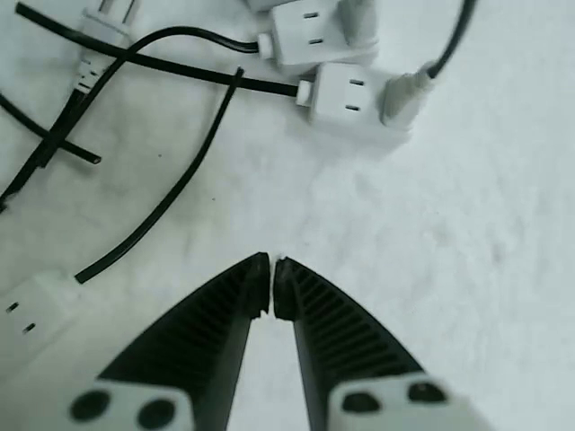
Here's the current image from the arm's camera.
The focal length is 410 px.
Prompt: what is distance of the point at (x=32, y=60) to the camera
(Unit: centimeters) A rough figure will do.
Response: approximately 21 cm

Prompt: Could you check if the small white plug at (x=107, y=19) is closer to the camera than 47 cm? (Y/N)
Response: Y

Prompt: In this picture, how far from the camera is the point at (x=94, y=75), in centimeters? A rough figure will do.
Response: approximately 20 cm

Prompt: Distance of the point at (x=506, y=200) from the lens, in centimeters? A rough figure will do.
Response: approximately 20 cm

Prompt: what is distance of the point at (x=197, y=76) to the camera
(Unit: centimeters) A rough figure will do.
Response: approximately 20 cm

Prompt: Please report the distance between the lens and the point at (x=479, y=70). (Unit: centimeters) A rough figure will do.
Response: approximately 20 cm

